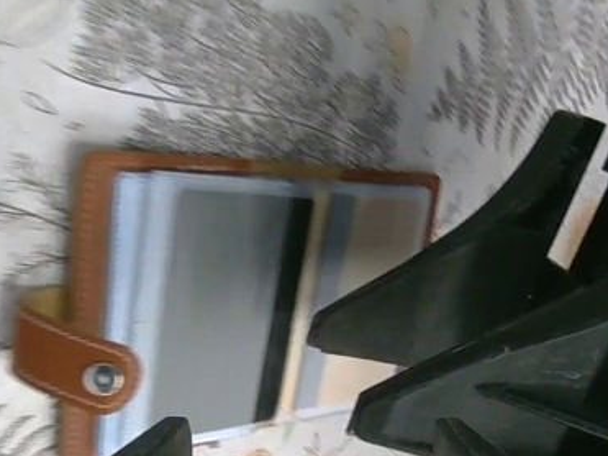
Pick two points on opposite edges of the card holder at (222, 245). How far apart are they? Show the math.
Actual span ≈ 9.8 cm
Edges: (212, 439), (234, 159)
Apparent span = √((234 - 212)² + (439 - 159)²) = 281 px
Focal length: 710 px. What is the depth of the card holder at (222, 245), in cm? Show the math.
Distance from the camera = focal length · actual span / apparent span = 710 · 9.8 / 281 = 24.8 cm
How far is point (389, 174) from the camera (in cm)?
27.7
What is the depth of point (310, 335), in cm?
24.0
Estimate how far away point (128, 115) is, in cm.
20.4
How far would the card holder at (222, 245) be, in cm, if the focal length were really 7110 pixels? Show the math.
Distance from the camera = focal length · actual span / apparent span = 7110 · 9.8 / 281 = 248.0 cm
